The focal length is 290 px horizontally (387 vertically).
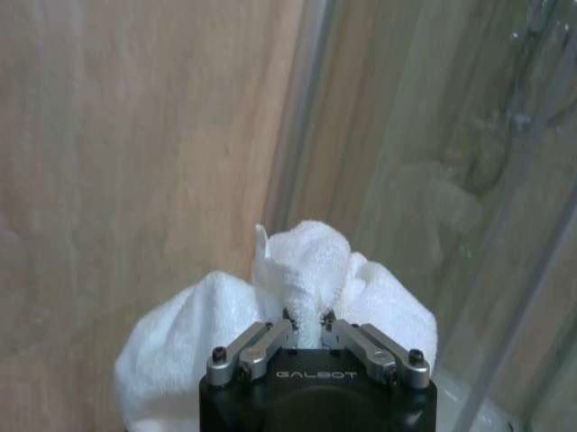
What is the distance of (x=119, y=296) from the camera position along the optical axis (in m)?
0.372

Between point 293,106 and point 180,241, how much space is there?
274 millimetres

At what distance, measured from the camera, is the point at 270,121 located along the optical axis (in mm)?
529

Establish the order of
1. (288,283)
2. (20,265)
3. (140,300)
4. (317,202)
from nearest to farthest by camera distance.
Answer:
1. (288,283)
2. (20,265)
3. (140,300)
4. (317,202)

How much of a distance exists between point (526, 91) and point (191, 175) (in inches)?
22.07

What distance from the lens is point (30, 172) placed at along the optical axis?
24.8 cm

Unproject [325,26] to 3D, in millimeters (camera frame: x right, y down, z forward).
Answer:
(48, -249, 508)

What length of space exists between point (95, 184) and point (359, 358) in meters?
0.302

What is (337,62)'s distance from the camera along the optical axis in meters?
0.523

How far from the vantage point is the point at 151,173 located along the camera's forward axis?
35.4 cm

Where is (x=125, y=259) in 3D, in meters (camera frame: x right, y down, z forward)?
(-0.216, 0.041, 0.361)

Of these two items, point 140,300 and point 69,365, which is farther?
point 140,300

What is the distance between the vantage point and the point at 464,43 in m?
0.509

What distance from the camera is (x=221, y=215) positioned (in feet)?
1.640

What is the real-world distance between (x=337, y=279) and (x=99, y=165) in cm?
26.7

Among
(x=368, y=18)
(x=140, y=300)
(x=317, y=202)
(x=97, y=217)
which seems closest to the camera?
(x=97, y=217)

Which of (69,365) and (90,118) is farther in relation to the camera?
(69,365)

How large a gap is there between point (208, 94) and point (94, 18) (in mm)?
149

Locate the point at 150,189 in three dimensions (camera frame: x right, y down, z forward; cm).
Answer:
(-18.4, -2.5, 35.9)

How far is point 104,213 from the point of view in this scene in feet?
1.044

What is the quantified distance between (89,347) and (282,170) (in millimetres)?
376

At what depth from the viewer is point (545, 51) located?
485 millimetres

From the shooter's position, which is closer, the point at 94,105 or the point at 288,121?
the point at 94,105
